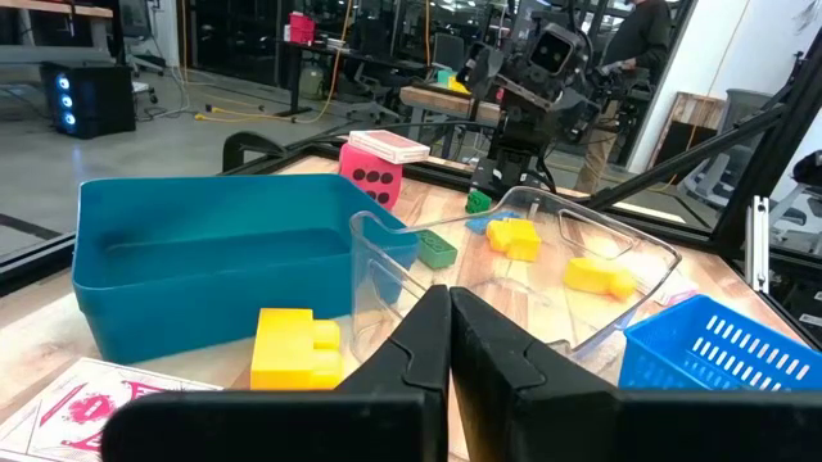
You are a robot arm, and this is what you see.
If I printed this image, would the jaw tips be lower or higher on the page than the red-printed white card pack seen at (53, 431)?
Higher.
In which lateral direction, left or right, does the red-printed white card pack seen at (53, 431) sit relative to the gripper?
Left.
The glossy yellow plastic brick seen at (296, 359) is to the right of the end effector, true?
No.
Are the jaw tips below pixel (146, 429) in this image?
No.
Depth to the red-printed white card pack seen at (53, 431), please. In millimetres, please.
About 210 mm.
